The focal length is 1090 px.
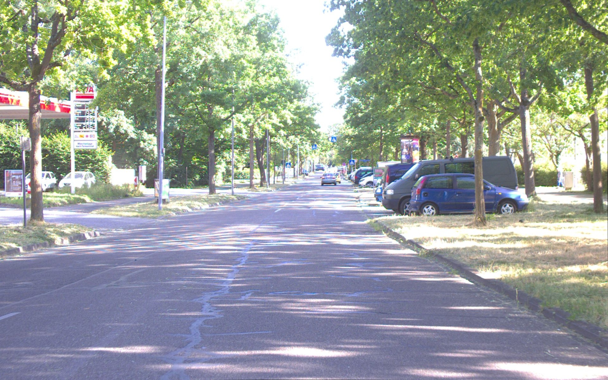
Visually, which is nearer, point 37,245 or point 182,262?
point 182,262

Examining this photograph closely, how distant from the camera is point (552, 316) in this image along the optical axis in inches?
454

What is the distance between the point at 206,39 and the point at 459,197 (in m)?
20.1

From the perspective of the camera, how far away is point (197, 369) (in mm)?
8317

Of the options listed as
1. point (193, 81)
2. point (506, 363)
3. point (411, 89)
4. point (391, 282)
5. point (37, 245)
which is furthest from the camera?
point (411, 89)

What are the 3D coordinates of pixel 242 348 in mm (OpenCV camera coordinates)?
(-514, 1383, 9316)

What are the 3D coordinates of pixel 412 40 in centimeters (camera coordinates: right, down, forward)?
(288, -378, 2835)

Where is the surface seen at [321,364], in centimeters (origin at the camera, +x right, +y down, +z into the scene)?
(15, 140, 863)

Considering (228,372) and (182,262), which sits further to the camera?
(182,262)

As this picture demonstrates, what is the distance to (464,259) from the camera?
730 inches

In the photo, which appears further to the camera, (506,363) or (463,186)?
(463,186)

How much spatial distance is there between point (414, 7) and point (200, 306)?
1452 centimetres

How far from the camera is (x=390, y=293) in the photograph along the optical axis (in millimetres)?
13864

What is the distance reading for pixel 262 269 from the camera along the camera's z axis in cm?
1749

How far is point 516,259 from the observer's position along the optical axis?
18.0 metres

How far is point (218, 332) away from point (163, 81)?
43.2m

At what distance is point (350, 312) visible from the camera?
38.9 feet

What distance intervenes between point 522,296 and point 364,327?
10.3 ft

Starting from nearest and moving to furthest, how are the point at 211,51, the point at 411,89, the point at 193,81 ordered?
the point at 211,51 → the point at 193,81 → the point at 411,89

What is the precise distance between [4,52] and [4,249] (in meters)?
8.55

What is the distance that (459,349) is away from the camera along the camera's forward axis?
9.49m

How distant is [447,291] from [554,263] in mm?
3749

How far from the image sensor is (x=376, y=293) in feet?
45.5
